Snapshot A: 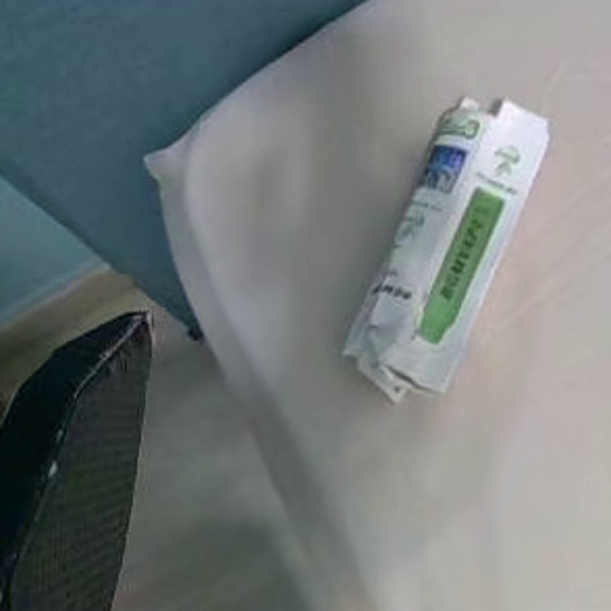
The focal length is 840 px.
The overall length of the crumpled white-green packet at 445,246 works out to 14 centimetres.
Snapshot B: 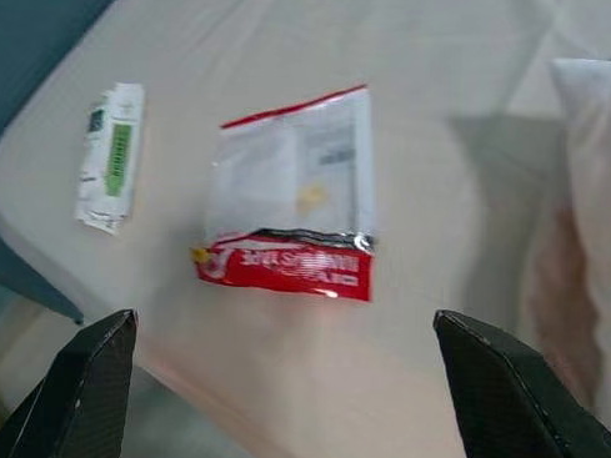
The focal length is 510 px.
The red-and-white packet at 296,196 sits 39 centimetres from the camera.
